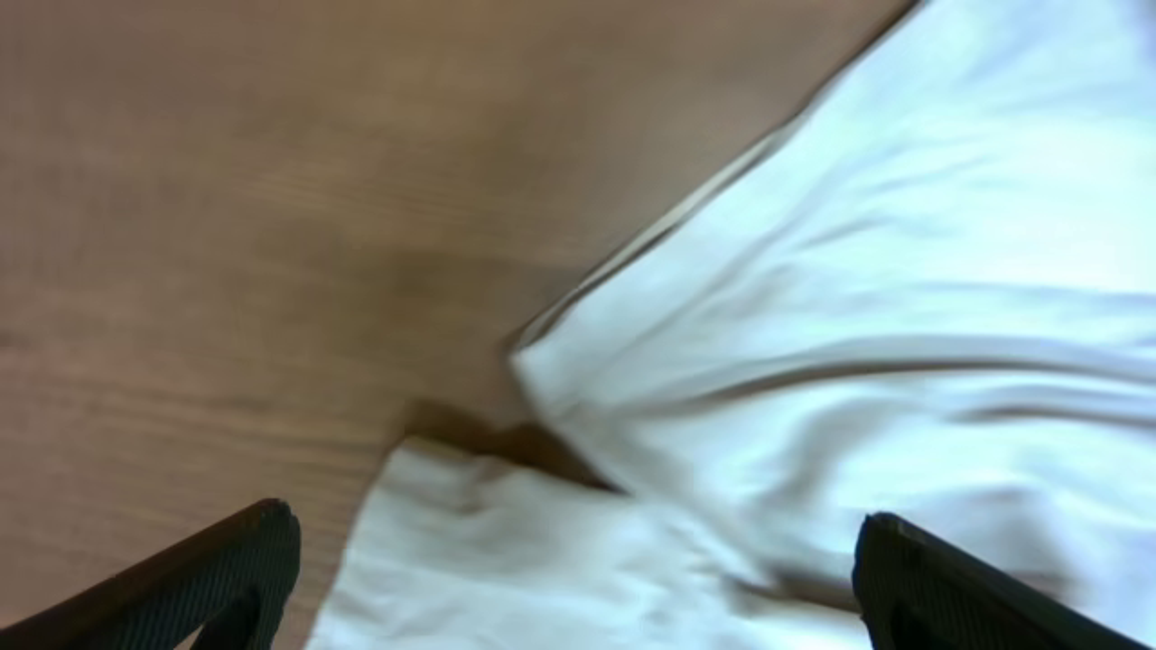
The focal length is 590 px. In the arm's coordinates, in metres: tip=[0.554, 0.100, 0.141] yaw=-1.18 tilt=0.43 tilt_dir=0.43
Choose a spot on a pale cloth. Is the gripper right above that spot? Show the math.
Pale cloth: pixel (869, 345)
Spot straight below the gripper: (584, 399)
Gap right in the picture ≈ 0.114 m
Gap up in the picture ≈ 0.024 m
Picture right, in the arm's axes = (cos(yaw), sin(yaw)) = (cos(-1.18), sin(-1.18)) = (0.381, -0.925)
Picture up, in the arm's axes = (-sin(yaw), cos(yaw)) = (0.925, 0.381)
Move = gap right × picture right + gap up × picture up = 0.114 × (0.381, -0.925) + 0.024 × (0.925, 0.381) = (0.066, -0.096) m
Goal = tip + move = (0.554, 0.100) + (0.066, -0.096) = (0.620, 0.004) m
Distance to move = √(0.066² + (-0.096)²) = 0.116 m
Lined up (within 0.02 m)? 0.116 ≥ 0.02, so no
